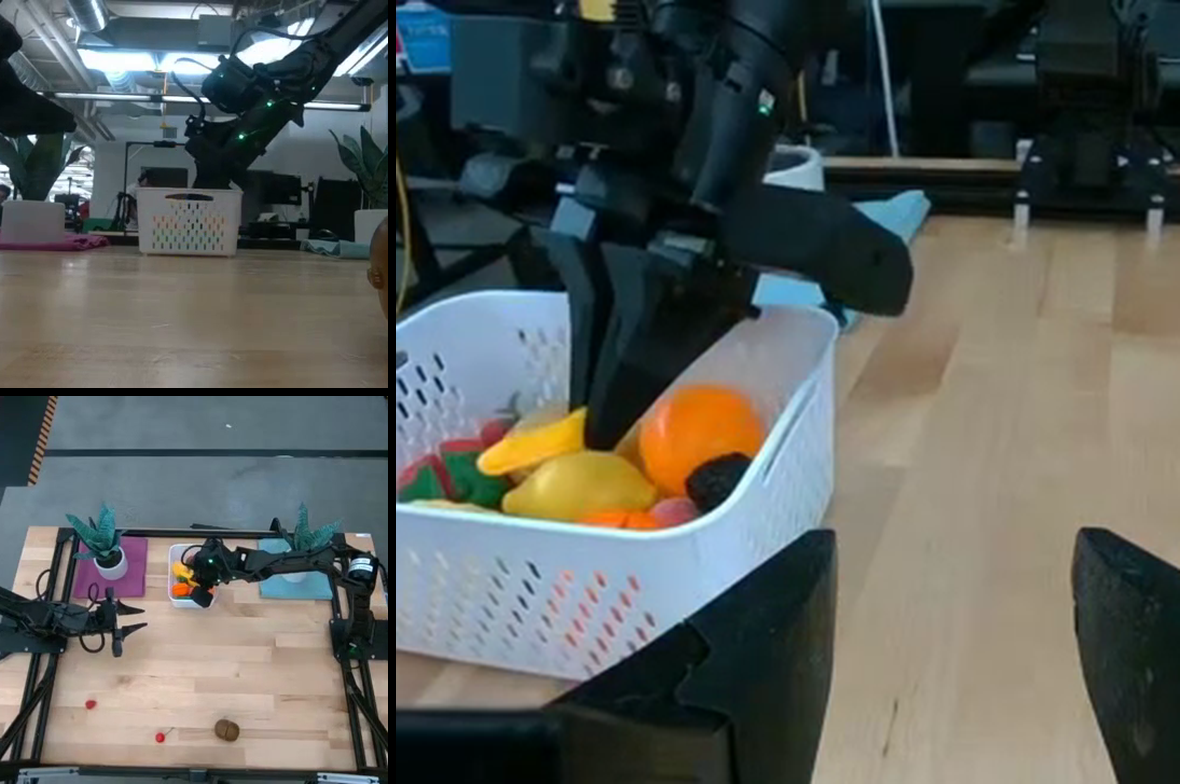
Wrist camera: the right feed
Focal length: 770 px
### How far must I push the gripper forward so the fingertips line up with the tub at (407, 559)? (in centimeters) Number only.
11.2

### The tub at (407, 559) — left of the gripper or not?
Yes

